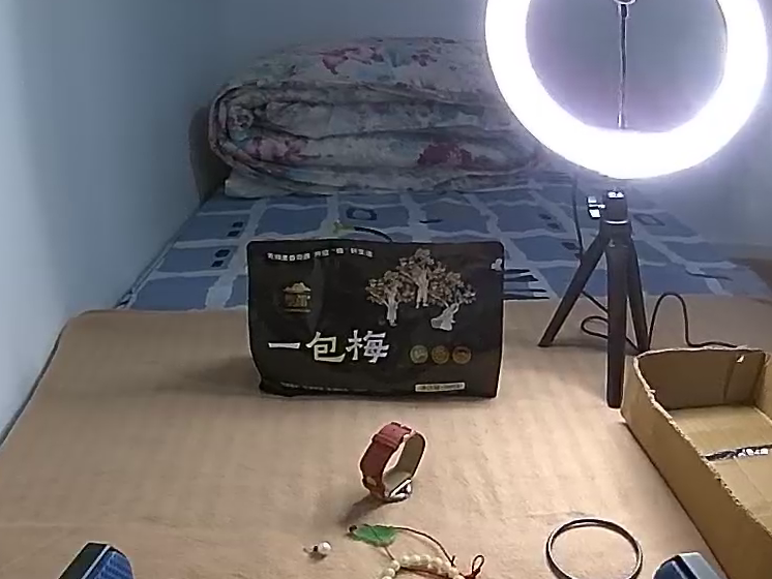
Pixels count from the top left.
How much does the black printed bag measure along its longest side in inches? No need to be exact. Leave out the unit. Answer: 9
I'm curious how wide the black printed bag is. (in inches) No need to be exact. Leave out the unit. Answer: 6
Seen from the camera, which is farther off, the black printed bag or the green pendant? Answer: black printed bag
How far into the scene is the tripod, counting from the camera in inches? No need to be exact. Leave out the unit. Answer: 19
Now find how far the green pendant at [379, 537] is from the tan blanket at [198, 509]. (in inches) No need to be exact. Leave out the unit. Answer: 6
